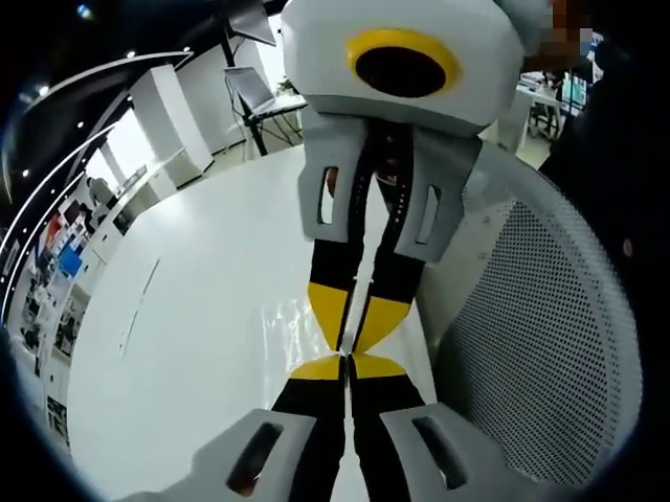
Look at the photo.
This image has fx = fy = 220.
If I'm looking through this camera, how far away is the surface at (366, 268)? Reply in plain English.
Estimated at 0.290 metres.

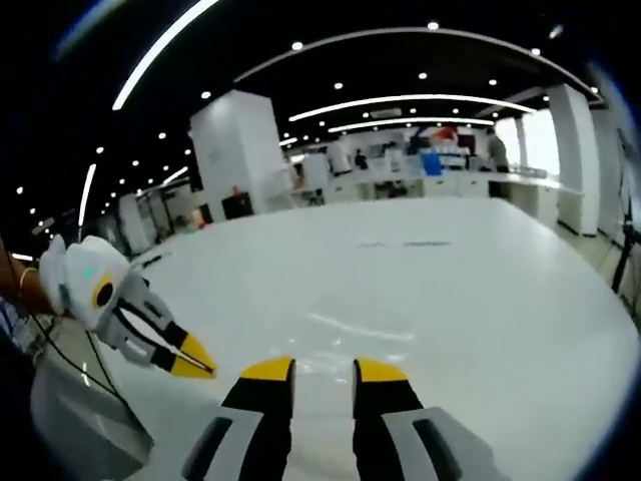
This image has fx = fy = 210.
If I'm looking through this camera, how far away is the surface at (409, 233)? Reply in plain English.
Estimated at 0.561 metres.

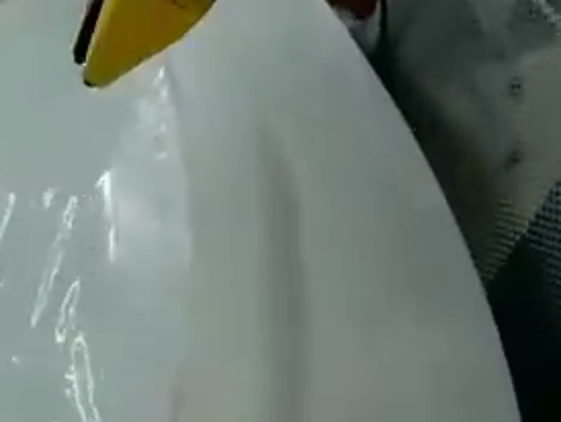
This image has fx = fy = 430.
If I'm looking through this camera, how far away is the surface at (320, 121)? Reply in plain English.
Estimated at 0.253 metres.

